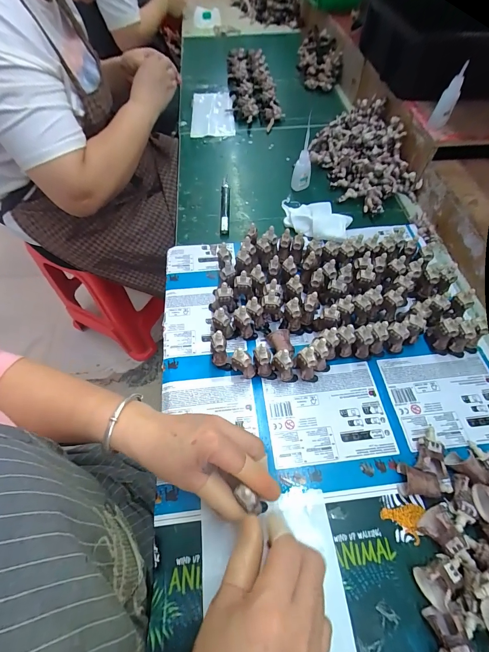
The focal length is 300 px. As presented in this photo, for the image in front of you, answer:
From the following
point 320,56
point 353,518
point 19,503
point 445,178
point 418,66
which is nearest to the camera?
point 19,503

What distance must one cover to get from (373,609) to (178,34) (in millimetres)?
1913

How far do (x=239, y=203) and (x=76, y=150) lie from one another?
0.958 feet

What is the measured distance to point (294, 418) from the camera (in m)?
0.340

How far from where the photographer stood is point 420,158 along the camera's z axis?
503 mm

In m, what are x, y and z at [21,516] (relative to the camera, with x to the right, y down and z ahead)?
(-0.119, 0.102, 0.159)

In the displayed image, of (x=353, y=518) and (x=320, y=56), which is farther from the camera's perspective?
(x=320, y=56)

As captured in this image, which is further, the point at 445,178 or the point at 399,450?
the point at 445,178

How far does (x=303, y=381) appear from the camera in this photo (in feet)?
1.191

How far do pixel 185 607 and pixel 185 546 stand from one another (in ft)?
0.138

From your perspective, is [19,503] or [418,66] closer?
[19,503]

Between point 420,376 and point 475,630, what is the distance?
226 millimetres

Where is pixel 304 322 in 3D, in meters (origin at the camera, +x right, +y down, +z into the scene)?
(0.078, -0.005, 0.389)

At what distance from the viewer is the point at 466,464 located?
29.2 cm

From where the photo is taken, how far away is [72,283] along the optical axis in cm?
115.8

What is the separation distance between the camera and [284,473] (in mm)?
310

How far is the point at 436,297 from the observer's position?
37.1 centimetres

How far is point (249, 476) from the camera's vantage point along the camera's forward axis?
0.258 metres

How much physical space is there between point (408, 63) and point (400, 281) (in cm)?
48.3

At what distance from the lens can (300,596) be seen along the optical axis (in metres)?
0.187

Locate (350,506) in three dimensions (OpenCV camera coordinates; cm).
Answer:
(10.4, 17.8, 29.4)

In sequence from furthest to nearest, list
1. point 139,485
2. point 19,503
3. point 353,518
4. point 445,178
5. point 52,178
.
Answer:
point 52,178 → point 445,178 → point 139,485 → point 353,518 → point 19,503

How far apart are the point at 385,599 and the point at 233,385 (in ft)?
0.777
